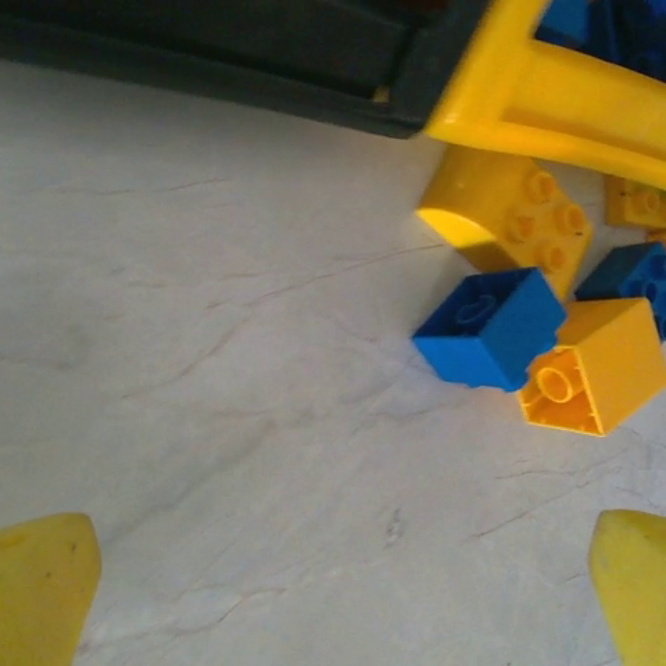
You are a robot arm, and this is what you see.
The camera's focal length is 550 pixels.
Aligning with the yellow bin @ 597,104. Lateral correction? Vertical correction, in cm? Reply in plain English. Answer: Needs 6.9 centimeters to the right and 6.4 centimeters up to point at the yellow bin @ 597,104.
Tell me whether the blue brick @ 489,326 is above or below the gripper axis in the wrist view, and how far. In cm, please. Reply in plain English. Answer: Shift 1.0 centimeters up to line up.
Am I, at my fingertips, closer than 6 centimeters to the yellow brick @ 593,368? Return a boolean. Answer: False
